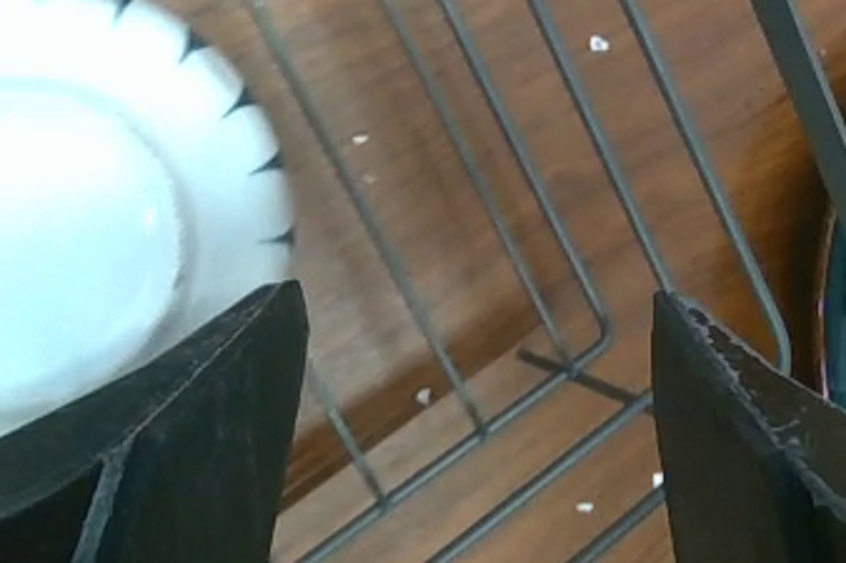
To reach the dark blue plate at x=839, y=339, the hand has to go right.
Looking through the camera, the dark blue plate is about 11.7 in away.
